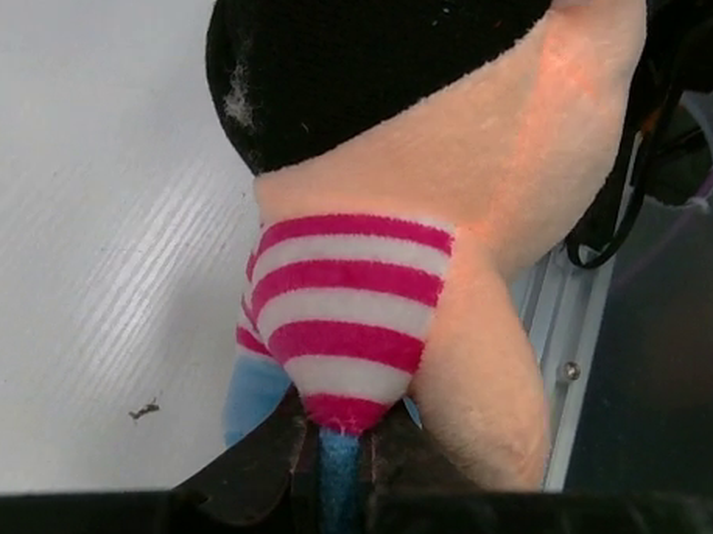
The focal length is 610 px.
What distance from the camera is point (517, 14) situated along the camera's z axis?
109 millimetres

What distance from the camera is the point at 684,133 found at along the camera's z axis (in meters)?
0.421

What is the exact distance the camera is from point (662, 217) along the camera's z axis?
1.271 feet

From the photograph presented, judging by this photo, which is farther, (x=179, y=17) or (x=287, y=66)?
(x=179, y=17)

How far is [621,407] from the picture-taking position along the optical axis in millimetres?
326

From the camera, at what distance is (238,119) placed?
5.19 inches

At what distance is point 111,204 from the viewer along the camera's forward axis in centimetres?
28.7

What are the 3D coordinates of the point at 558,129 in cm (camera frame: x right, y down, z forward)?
(3.7, -2.5, 11.4)

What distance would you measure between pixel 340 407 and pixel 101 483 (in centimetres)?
18.5

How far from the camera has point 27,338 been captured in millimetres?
256

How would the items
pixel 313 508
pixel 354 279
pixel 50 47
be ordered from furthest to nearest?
pixel 50 47, pixel 354 279, pixel 313 508

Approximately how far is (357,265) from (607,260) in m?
0.284

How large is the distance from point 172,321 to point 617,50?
21.8cm

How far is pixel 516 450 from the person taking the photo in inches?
3.94

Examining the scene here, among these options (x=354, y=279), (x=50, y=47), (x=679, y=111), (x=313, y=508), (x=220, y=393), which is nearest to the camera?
(x=313, y=508)

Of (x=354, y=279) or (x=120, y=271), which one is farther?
(x=120, y=271)

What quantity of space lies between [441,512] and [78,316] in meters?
0.264

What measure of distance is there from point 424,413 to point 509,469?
0.057 feet

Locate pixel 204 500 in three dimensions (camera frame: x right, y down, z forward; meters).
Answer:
(-0.018, 0.027, 0.070)

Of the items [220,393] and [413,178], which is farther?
[220,393]

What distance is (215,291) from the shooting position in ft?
0.938

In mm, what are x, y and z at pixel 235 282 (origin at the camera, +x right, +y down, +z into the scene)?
(-57, 8, 291)

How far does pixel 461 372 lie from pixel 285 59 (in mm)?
66
